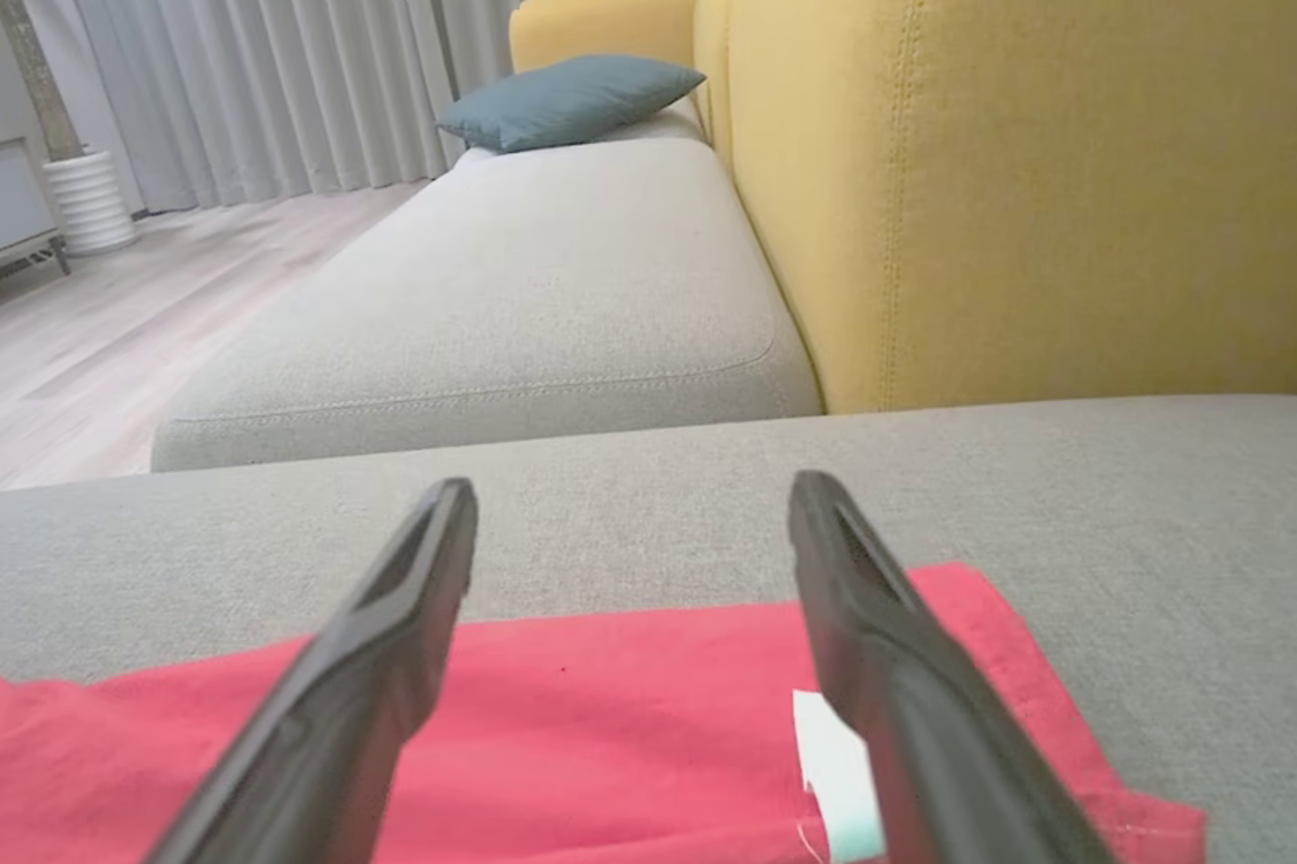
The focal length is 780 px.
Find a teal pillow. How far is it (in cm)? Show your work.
Position in the image: (582, 97)
Edge pixels: (457, 135), (686, 68)
Apparent size = sqrt((686 - 457)^2 + (135 - 68)^2) = 239 px
Real size ≈ 52.0 cm
Depth = focal length * real size / apparent size = 780 * 52.0 / 239 = 169.7 cm
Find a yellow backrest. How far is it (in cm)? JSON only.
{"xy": [1052, 41], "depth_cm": 41.6}
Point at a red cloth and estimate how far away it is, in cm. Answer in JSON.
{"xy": [602, 812], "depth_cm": 19.3}
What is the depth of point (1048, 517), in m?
0.310
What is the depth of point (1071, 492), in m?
0.325
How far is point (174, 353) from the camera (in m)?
1.860
